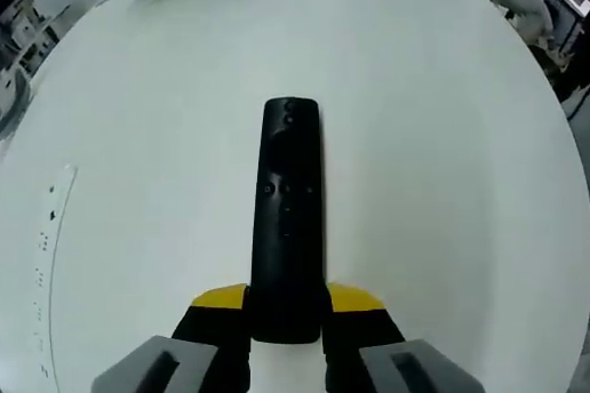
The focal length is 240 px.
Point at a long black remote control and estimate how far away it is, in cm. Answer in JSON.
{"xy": [288, 291], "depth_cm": 10.4}
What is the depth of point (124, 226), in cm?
15.3
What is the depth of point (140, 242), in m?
0.147
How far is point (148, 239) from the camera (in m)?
0.147
